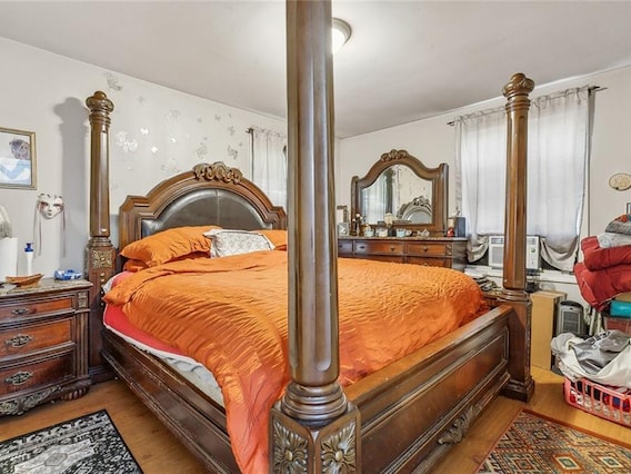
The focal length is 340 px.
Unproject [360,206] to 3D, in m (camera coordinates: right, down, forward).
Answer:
(0.61, -0.42, 4.74)

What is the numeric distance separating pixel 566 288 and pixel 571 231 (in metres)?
0.51

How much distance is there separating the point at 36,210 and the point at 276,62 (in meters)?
2.08

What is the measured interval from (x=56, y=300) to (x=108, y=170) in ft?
3.25

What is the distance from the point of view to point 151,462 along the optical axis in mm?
1562

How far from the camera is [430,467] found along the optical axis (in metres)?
1.37

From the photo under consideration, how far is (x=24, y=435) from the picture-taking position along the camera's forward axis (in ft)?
5.73

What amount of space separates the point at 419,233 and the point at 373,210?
74 centimetres

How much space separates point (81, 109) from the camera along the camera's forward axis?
2570mm

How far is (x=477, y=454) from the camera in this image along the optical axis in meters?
1.64

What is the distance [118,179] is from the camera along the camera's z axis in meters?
2.78

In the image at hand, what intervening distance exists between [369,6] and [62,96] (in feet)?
7.49

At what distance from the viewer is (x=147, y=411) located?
2011mm

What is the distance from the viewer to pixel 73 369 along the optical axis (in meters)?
2.16

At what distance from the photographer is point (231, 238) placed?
9.14 ft

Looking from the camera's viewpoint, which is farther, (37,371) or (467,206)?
(467,206)

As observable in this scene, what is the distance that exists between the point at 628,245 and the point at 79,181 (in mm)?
3846

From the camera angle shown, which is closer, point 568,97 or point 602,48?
point 602,48

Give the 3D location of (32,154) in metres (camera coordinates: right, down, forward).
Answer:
(-2.02, -0.59, 2.35)

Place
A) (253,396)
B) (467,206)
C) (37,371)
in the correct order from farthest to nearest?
(467,206), (37,371), (253,396)

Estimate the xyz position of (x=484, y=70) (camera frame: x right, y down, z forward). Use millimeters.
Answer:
(1390, -1369, 2862)

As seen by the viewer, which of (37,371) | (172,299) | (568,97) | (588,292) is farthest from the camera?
(568,97)

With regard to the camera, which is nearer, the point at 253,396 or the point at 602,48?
the point at 253,396
